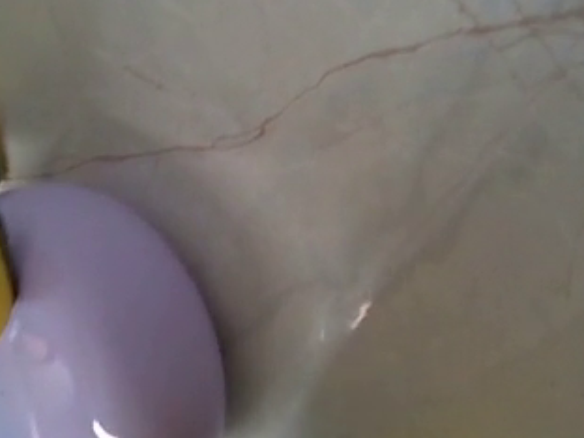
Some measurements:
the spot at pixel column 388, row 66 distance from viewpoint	7.1 cm
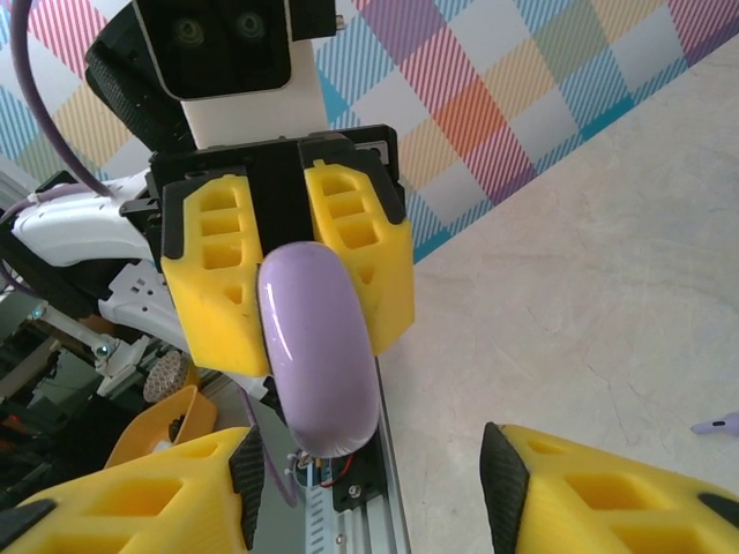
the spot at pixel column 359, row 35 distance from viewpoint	61.7 cm
